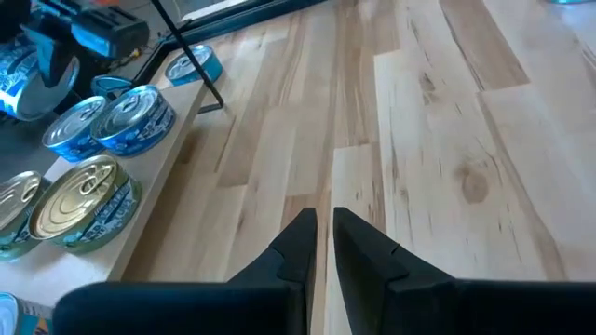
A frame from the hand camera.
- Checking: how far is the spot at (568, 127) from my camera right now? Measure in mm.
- ~224 mm
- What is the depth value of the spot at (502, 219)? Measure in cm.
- ~20.0 cm
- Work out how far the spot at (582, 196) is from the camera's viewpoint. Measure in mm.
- ~192 mm
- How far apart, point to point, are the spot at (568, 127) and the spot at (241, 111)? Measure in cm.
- ~32.7 cm
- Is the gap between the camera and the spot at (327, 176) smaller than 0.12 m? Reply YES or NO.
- NO
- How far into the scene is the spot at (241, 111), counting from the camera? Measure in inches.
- ~15.4 in
